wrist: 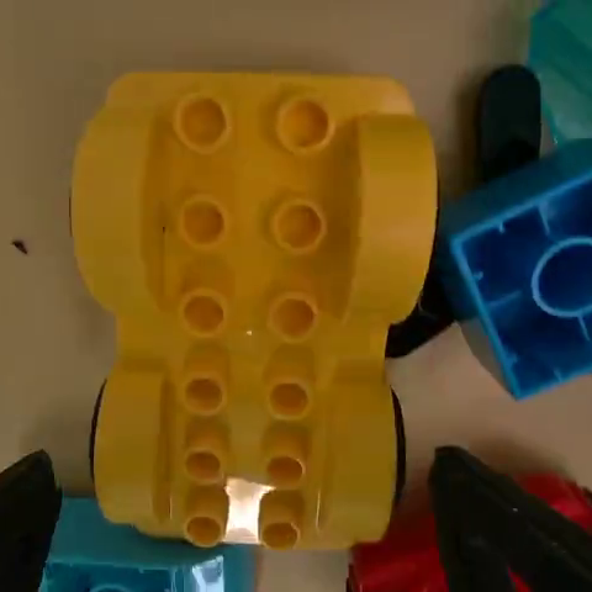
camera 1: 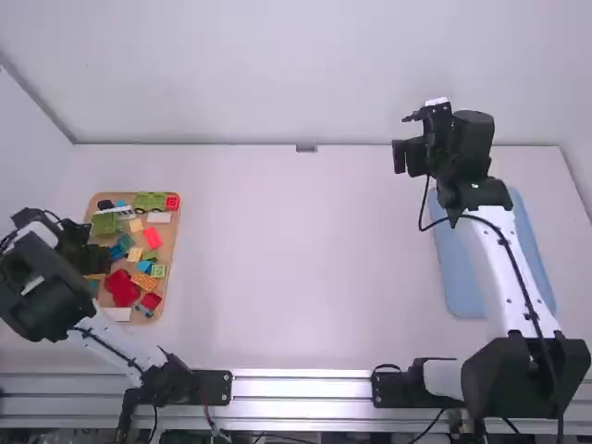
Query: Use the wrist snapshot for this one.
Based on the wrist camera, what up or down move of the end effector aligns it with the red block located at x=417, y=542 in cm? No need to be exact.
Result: down by 3 centimetres
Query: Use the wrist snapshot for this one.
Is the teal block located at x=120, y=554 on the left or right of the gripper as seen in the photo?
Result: left
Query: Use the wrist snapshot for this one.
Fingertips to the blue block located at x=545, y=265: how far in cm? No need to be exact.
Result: 7 centimetres
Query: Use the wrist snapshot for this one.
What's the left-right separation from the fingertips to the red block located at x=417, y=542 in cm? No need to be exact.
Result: right by 4 centimetres
